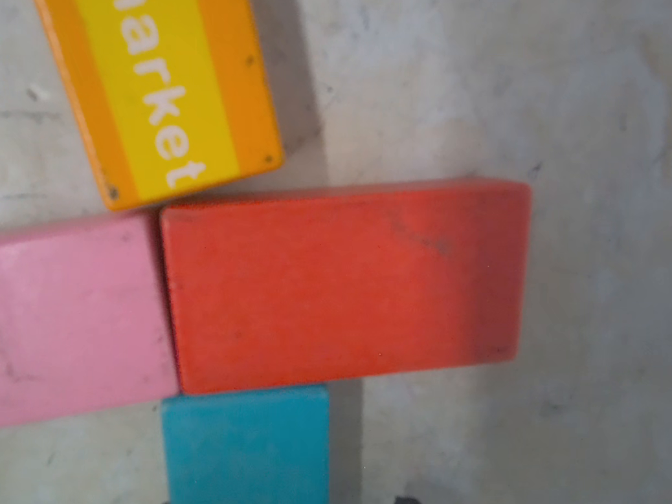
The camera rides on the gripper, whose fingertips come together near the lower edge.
In this image, is the teal block at (246, 442) less than 1.8 centimetres from the tips of the fingers? Write 1 for yes and 0 for no.
Answer:
0
As the gripper's camera sees it, which way, up or down, to aim at the red block at (324, 286)?
Answer:
Up
So how far away from us is the red block at (324, 286) in this picture? [cm] No need to be exact. Write numbers in words.
Answer:
Seven centimetres
